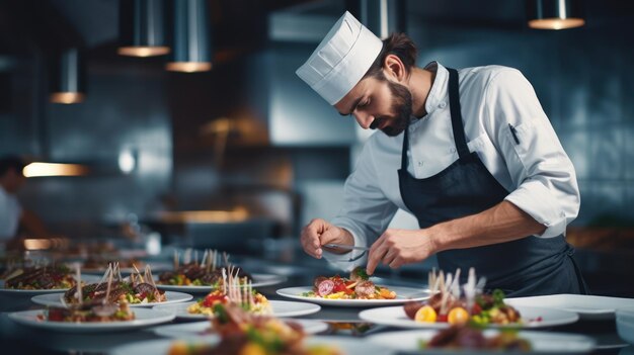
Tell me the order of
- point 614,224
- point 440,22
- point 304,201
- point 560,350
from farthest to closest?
point 304,201
point 440,22
point 614,224
point 560,350

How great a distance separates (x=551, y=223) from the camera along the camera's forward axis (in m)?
2.39

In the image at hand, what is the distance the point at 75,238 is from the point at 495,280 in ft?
23.3

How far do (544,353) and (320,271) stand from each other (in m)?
2.27

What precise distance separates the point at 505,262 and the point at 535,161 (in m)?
0.41

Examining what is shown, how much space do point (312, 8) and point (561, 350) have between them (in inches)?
242

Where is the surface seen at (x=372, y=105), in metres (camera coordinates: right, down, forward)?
(0.17, -0.22, 2.66)

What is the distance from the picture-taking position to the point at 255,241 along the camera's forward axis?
8.46 m

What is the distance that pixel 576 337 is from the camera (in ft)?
5.24

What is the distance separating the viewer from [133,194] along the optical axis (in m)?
9.51

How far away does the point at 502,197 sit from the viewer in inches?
107

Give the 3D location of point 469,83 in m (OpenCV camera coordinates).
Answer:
(0.49, -0.30, 2.77)

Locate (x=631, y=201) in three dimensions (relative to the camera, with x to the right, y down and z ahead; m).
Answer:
(2.06, 0.16, 5.67)

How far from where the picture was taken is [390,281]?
3068 mm

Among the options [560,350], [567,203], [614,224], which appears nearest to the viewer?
[560,350]

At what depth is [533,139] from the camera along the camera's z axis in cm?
251

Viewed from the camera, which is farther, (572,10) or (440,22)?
(440,22)

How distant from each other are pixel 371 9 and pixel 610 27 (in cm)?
209

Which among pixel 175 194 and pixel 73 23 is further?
pixel 175 194

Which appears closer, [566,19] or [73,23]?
[566,19]

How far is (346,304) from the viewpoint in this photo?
2383mm

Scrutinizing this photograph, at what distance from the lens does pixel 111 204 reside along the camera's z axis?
9383 millimetres

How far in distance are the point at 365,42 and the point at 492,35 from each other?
13.2 ft
